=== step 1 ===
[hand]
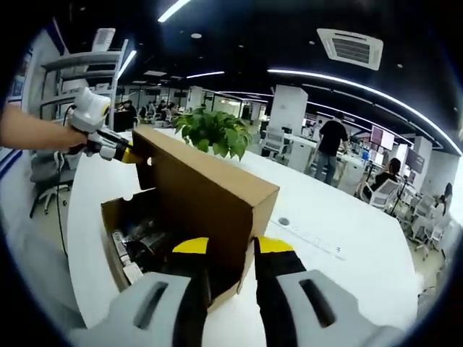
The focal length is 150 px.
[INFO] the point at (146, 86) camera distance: 5.15 metres.
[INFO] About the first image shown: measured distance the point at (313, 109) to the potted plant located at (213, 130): 6.15 metres.
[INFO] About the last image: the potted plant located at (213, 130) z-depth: 0.62 metres.
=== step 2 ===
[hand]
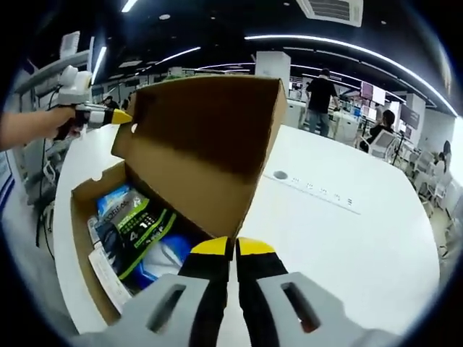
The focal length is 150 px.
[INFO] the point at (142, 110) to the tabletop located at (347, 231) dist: 0.50 metres.
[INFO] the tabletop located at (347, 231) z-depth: 0.23 metres.
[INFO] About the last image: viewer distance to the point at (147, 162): 0.23 metres.
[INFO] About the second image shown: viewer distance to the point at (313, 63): 4.16 metres.
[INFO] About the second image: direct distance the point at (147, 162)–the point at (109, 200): 0.14 metres.
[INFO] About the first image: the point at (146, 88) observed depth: 5.15 metres.
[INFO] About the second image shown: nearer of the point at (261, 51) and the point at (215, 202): The point at (215, 202).
